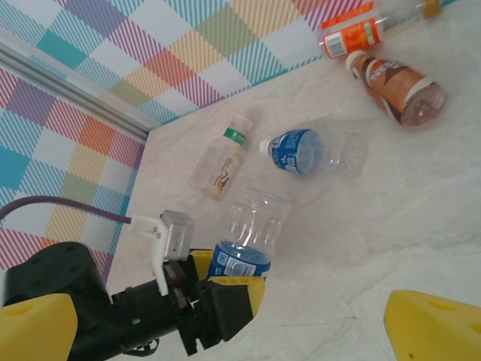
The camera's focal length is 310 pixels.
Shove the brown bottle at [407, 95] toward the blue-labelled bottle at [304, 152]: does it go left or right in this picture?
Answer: left
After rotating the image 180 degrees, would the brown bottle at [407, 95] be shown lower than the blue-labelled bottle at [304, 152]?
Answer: yes
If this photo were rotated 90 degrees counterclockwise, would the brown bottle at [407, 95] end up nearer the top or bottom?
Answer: top
